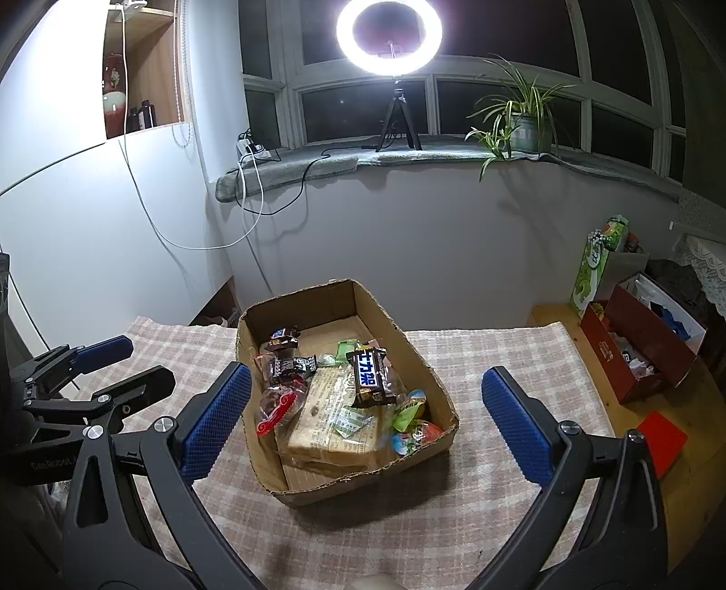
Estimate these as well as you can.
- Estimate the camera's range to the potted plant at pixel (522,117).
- ~470 millimetres.
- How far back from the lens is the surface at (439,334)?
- ~368 millimetres.
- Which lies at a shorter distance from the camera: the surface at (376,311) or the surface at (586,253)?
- The surface at (376,311).
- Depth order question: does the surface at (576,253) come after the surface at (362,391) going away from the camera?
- Yep.
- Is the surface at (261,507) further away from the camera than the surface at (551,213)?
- Nope.
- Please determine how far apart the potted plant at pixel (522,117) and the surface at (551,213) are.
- ~266 millimetres.
